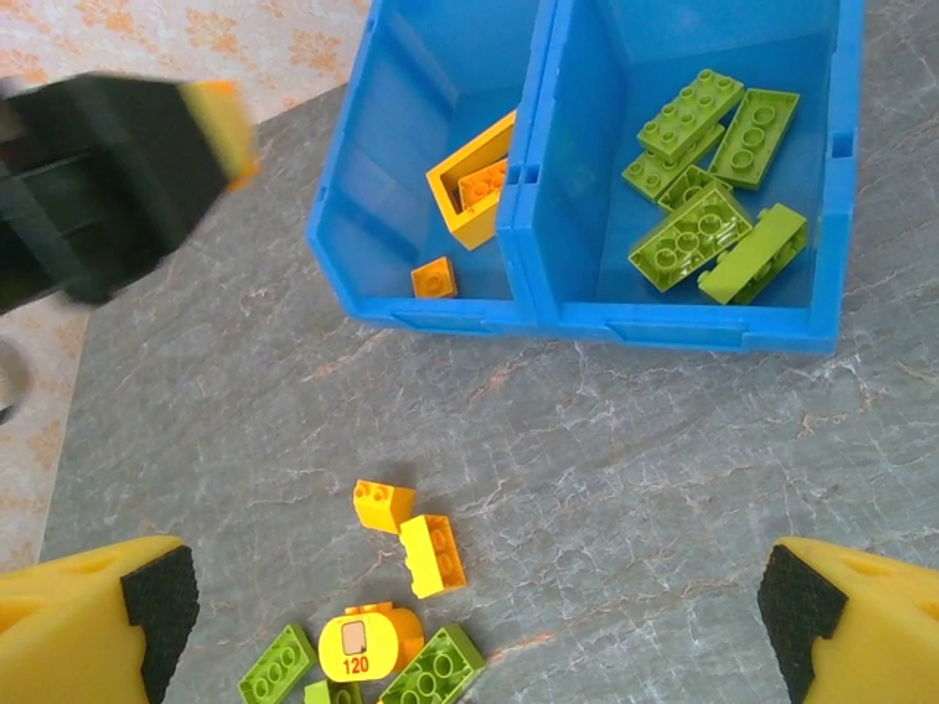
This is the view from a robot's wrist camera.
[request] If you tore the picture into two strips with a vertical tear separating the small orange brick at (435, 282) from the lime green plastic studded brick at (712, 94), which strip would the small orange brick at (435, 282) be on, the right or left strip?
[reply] left
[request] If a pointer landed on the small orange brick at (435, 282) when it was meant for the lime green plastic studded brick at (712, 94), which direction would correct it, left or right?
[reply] right
